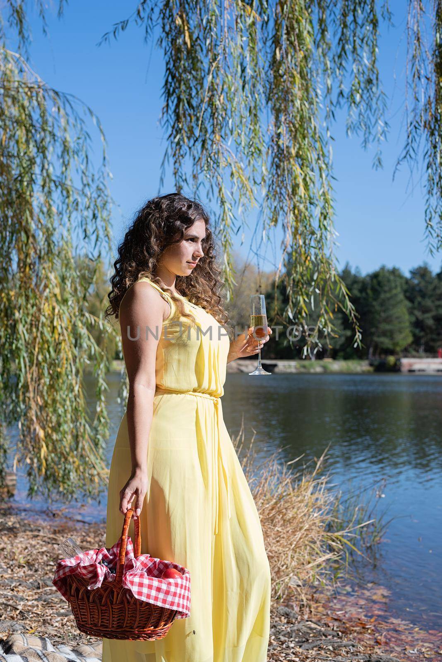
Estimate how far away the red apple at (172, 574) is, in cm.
182.1
